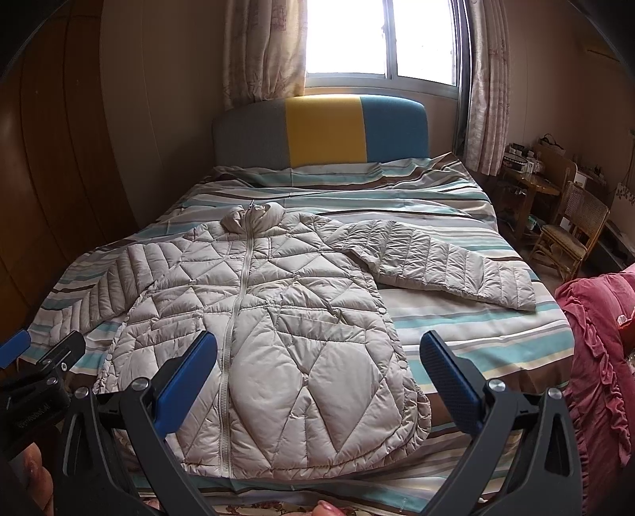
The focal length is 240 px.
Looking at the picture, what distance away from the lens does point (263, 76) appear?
0.902 metres

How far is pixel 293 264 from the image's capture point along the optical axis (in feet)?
1.414

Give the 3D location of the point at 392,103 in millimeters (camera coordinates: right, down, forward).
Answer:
(374, -811, 987)

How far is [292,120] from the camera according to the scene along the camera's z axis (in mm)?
984

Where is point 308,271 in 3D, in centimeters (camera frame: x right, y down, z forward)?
(-1.5, 0.9, 40.6)

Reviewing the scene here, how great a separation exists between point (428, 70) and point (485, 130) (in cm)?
51.5

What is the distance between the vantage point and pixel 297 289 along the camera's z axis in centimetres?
36.2

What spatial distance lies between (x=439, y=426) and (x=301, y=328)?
0.733 ft

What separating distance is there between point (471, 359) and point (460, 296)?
13.7 cm

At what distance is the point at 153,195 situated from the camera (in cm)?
141.3

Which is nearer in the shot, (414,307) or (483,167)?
(414,307)

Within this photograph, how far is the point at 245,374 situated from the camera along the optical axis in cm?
25.1

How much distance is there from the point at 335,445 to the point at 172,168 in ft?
5.520

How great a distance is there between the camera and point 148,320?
0.327m

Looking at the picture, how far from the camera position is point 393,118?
1012 mm

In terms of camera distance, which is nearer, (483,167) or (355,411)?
(355,411)

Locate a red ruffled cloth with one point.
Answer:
(595, 357)

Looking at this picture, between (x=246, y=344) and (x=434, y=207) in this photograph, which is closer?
(x=246, y=344)
